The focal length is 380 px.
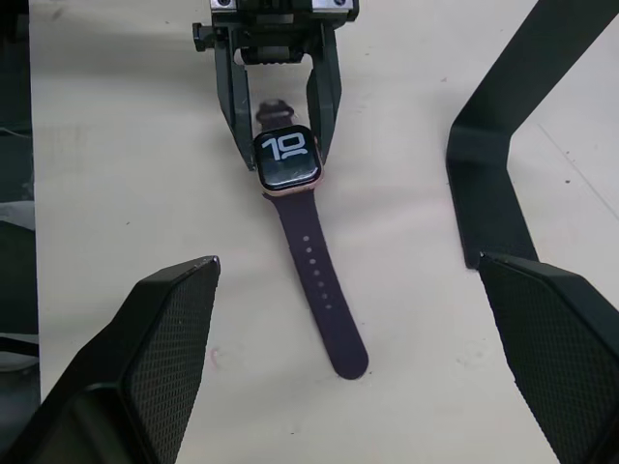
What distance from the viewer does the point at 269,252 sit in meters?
0.217

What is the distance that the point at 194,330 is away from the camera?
83 millimetres

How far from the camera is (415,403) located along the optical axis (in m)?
0.188

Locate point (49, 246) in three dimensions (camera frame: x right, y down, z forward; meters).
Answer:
(-0.136, 0.010, 0.195)

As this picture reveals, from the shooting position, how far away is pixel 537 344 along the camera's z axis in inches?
3.05

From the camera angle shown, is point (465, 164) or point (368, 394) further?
point (465, 164)

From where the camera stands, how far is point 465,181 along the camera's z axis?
27.9 cm

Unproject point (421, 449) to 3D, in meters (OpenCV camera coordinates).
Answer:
(0.051, 0.105, 0.177)

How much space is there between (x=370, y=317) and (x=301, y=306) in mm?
39

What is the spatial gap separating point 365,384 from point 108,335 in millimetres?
152

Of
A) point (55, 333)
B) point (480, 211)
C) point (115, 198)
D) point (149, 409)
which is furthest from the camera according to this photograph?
point (480, 211)

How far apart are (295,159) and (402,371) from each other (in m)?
0.123

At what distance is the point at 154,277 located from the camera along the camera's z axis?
8.0 cm

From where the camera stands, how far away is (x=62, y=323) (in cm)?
17.7

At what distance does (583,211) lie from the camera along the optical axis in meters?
0.292

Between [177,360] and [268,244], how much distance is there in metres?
0.148

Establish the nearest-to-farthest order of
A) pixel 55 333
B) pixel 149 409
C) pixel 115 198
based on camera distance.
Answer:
1. pixel 149 409
2. pixel 55 333
3. pixel 115 198

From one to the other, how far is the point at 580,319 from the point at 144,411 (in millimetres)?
74

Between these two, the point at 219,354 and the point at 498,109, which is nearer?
the point at 219,354

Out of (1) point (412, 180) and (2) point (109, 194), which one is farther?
(1) point (412, 180)

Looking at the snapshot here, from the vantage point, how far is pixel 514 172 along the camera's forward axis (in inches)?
11.84

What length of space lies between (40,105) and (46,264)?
0.383ft

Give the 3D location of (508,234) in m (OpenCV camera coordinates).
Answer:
(0.134, 0.005, 0.258)
